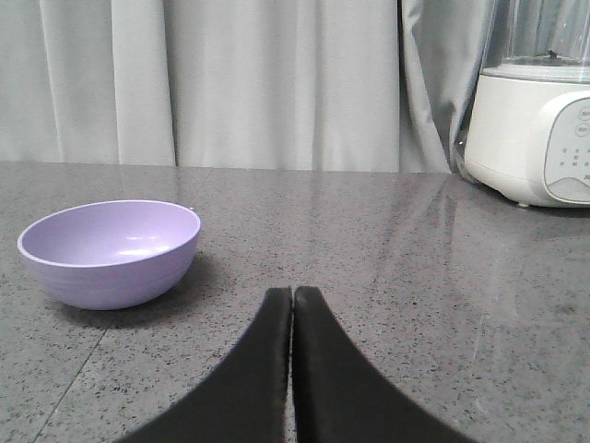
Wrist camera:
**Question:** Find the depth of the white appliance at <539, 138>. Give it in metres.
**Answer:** Depth: 0.560 metres.

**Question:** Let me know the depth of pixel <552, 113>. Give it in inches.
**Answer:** Approximately 21.4 inches.

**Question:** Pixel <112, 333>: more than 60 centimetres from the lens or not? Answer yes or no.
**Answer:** no

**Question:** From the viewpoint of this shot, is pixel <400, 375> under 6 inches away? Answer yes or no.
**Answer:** no

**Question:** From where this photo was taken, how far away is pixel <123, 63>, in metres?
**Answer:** Approximately 0.715 metres.

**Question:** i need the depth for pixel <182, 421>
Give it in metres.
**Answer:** 0.062 metres or so.

